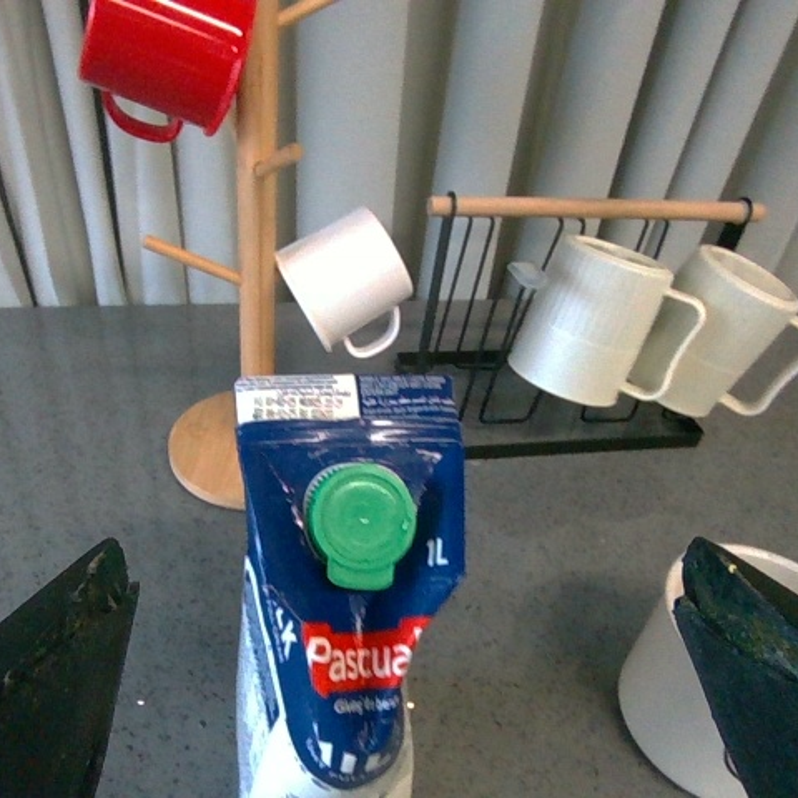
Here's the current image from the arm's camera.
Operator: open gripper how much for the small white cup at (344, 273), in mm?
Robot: 67mm.
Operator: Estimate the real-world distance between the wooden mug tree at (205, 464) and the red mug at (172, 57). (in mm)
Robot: 255mm.
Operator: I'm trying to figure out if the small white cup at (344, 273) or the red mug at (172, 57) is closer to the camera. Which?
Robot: The red mug.
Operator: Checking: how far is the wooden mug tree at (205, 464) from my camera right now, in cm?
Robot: 46cm.
